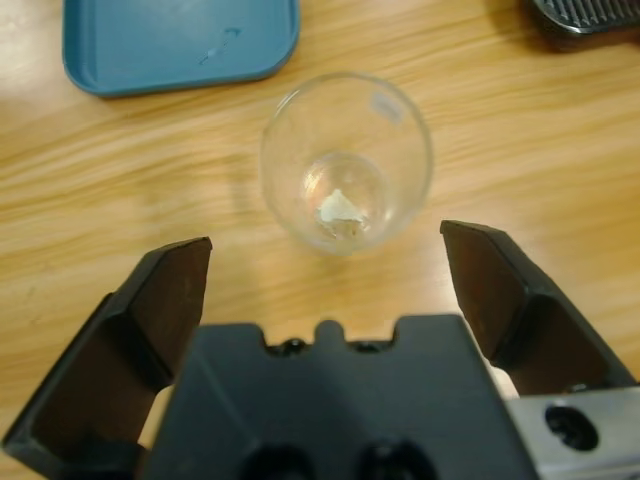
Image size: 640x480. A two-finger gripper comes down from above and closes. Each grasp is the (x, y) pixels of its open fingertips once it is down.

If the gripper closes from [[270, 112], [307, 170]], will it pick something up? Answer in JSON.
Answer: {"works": true}

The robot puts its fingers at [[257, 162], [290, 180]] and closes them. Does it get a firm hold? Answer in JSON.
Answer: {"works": true}

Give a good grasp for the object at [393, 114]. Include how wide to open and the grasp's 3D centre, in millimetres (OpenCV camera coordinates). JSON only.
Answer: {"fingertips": [[252, 200], [427, 206]], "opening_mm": 90, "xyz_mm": [6, -29, 153]}

